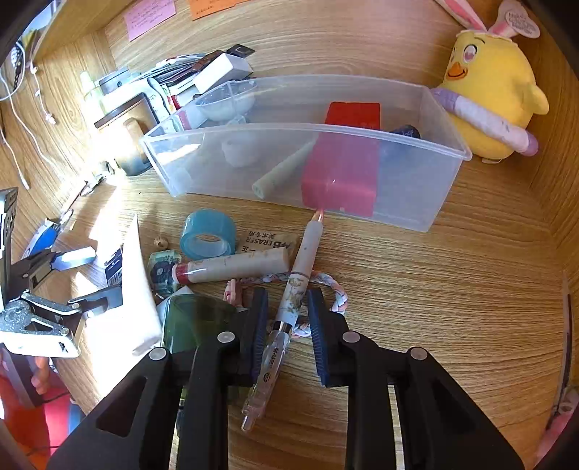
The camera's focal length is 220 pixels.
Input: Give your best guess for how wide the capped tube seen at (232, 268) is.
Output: 0.6 in
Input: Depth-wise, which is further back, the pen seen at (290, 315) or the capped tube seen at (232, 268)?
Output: The capped tube
